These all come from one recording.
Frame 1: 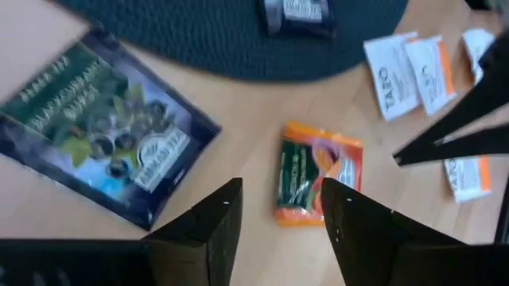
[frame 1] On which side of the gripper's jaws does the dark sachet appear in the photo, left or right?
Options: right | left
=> left
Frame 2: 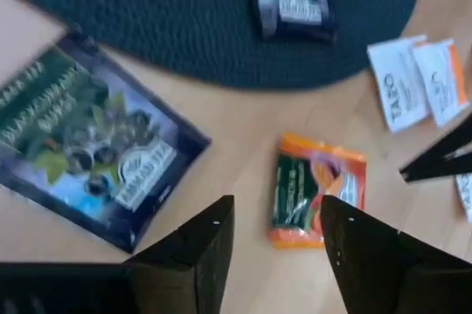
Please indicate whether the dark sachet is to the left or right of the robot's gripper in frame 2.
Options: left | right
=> left
